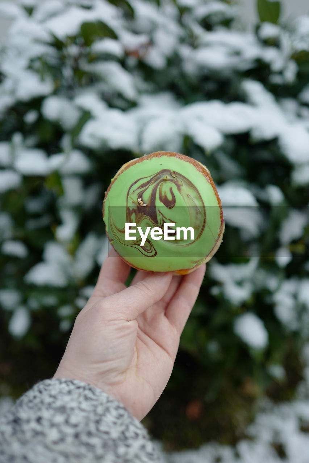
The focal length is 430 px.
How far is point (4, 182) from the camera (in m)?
0.425
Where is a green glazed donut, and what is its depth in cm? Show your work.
Location: (163, 213)
Opposite edges: (127, 162), (200, 264)
Size in the image = sqrt((200 - 127)^2 + (264 - 162)^2) = 125 px
Real size: about 9.0 cm
Distance = focal length * real size / size in the image = 430 * 9.0 / 125 = 31.0 cm
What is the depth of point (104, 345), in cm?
29.3
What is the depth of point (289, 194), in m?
0.432
